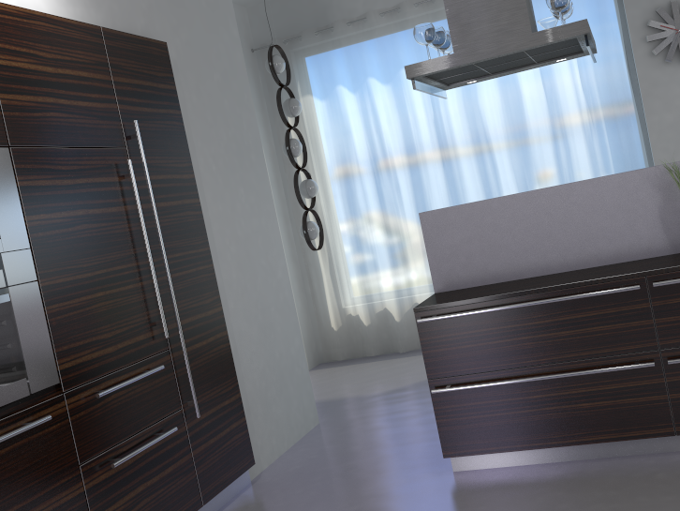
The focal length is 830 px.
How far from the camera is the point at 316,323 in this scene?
809 cm

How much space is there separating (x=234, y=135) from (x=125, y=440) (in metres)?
2.28

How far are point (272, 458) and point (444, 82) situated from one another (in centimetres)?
251

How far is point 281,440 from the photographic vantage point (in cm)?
518

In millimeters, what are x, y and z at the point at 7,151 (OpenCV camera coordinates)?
(-1307, -409, 3293)

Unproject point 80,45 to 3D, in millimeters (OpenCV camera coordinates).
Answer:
(-1198, -968, 3851)

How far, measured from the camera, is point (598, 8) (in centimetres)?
679

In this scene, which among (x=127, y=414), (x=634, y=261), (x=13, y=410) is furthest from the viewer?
(x=634, y=261)

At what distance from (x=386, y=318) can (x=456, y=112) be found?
79.1 inches

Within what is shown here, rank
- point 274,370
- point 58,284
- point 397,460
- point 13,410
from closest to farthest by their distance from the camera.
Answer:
point 13,410
point 58,284
point 397,460
point 274,370

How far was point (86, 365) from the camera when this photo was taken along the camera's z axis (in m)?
3.52

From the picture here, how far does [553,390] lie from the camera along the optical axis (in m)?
3.90

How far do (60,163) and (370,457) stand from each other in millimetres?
2350

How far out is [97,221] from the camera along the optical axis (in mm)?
3752

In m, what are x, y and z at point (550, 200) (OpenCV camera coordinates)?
(1.09, -0.29, 4.26)

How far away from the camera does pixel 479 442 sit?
159 inches

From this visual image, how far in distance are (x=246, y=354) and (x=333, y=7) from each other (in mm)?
3988

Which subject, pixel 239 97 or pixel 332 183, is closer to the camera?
pixel 239 97

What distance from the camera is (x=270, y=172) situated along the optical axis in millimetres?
7817

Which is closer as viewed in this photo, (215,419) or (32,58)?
(32,58)

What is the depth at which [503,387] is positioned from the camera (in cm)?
398

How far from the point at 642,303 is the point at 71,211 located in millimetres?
2552

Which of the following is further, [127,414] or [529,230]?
[529,230]
